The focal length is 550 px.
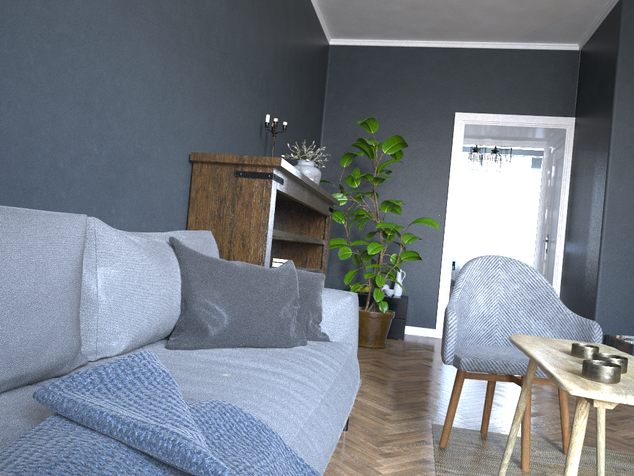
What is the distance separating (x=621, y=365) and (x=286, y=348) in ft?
3.32

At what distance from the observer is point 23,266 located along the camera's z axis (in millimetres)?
1072

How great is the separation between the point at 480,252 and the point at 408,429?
7843 mm

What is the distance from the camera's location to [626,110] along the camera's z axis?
13.9 ft

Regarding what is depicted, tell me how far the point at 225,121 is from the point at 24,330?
7.27 ft

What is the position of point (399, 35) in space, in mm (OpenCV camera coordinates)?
(834, -2134, 5537)

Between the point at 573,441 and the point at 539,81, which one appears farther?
the point at 539,81

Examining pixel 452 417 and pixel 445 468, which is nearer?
pixel 445 468

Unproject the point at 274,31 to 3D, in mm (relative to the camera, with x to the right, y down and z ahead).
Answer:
(-298, -1507, 3853)

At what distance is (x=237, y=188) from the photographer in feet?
8.59

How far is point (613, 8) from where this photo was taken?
4464mm

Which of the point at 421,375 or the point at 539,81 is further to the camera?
the point at 539,81

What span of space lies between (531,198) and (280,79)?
24.3 feet

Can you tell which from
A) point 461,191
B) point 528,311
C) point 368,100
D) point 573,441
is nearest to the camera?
point 573,441

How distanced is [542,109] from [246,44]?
3.39m

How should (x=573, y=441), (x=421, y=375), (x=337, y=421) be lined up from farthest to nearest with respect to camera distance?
(x=421, y=375), (x=337, y=421), (x=573, y=441)

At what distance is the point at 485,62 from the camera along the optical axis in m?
5.54

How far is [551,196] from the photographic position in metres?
6.14

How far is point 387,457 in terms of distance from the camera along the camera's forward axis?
2086 mm

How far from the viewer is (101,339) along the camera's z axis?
1458 mm

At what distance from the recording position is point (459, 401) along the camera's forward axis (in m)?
3.02

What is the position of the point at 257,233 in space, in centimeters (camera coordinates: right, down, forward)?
(-28, -6, 260)

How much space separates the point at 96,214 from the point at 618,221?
3848mm
